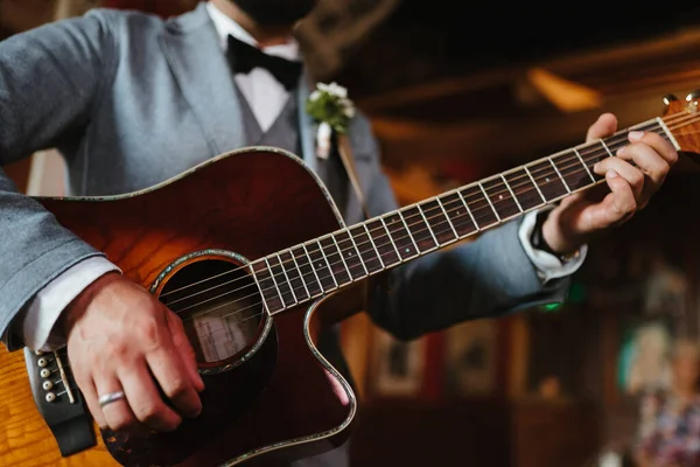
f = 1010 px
[INFO] dist the black bow tie at (263, 60) to the guitar neck at (429, 223) (centimeters): 34.1
[INFO] object width the guitar neck at (429, 223) (centimeters): 5.0
[INFO] farther from viewpoint the guitar neck at (429, 223) vs the black bow tie at (263, 60): black bow tie
